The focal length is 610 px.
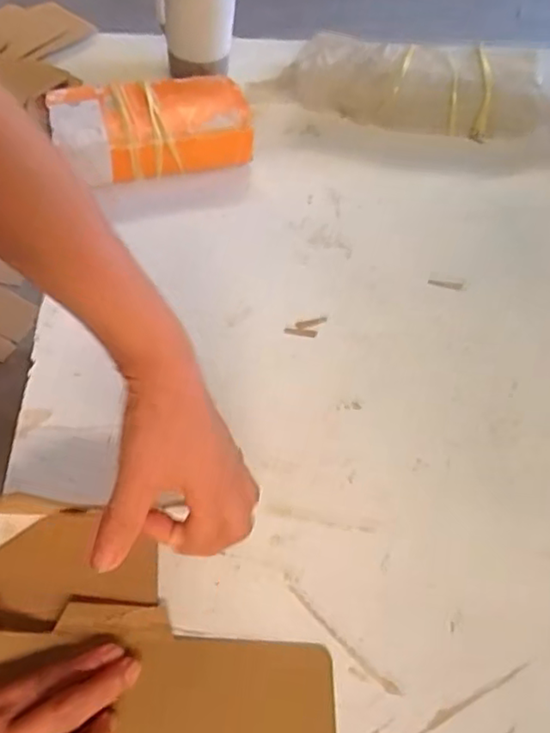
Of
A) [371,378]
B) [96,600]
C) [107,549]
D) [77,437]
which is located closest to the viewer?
[107,549]

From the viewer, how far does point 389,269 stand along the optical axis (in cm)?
64.3

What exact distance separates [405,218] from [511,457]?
11.68 inches

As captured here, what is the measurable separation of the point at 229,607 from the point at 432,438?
0.22 meters

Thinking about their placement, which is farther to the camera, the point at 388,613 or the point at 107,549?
the point at 388,613

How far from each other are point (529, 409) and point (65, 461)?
401 millimetres

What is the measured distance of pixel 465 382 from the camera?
57.5cm

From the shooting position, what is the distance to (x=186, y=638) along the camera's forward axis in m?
0.43

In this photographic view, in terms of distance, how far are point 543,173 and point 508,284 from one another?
0.704ft

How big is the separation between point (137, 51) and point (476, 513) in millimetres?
712

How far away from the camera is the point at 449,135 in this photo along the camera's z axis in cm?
79.9

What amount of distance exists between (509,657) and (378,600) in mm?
94

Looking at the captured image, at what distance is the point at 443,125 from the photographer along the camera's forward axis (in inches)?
31.27

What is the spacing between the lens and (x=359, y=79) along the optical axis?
0.77 metres

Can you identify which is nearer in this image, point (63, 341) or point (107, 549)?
point (107, 549)

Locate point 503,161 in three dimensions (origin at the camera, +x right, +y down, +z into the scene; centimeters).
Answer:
(29.0, -26.3, 78.6)

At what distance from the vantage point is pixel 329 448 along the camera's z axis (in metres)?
0.53

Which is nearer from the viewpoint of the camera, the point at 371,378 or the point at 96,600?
the point at 96,600

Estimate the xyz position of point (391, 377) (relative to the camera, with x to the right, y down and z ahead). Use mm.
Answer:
(106, 9, 569)

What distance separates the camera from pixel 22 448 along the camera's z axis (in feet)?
1.63

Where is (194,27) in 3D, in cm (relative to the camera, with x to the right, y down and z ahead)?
(-9.8, -41.4, 72.3)

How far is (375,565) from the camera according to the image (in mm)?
480

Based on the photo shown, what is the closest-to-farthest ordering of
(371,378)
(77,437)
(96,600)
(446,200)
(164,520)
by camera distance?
1. (164,520)
2. (96,600)
3. (77,437)
4. (371,378)
5. (446,200)
